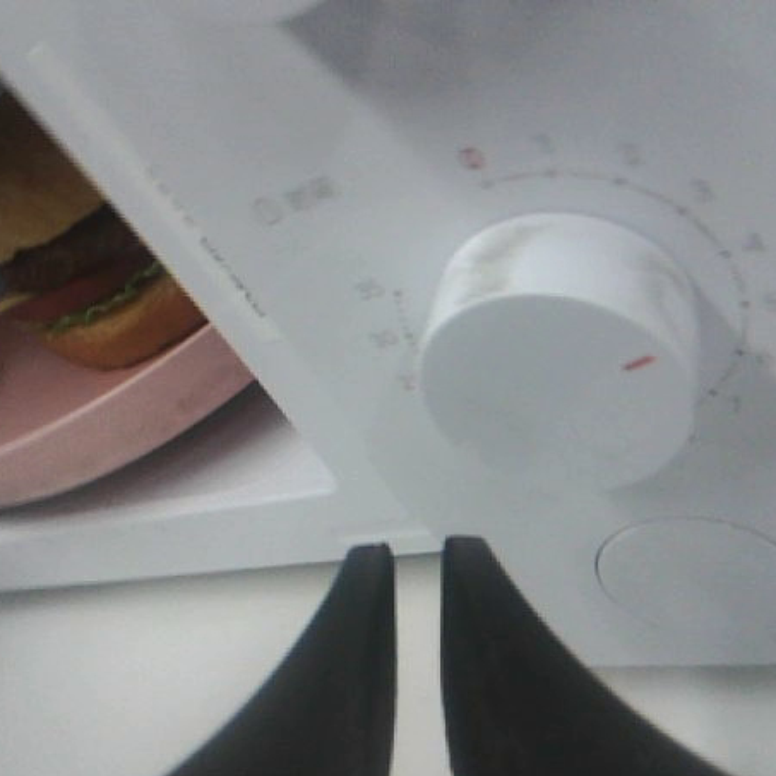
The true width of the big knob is 3cm.
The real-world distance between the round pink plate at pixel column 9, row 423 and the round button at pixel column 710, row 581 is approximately 30cm.
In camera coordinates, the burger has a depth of 32cm.
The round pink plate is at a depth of 35cm.
